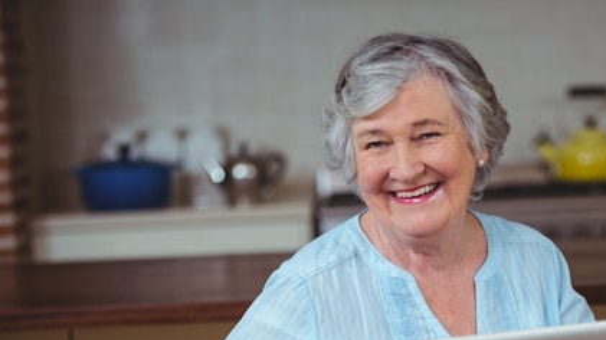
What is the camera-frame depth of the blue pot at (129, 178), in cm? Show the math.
Edges: (75, 174), (172, 170)
Physical span across the view ≈ 32.1 cm
Span in pixels = √((172 - 75)² + (174 - 170)²) = 97 px
Focal length ≈ 1360 px
Distance from the camera = focal length · physical span / span in pixels = 1360 · 32.1 / 97 = 450.1 cm
